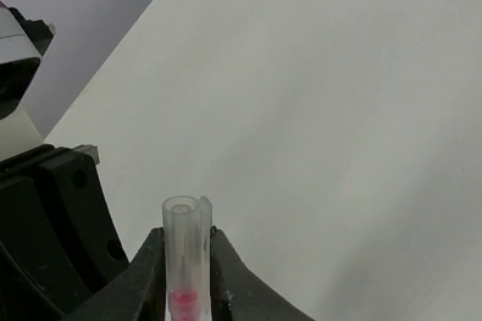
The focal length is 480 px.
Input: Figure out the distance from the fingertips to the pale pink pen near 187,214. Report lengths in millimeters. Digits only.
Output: 14
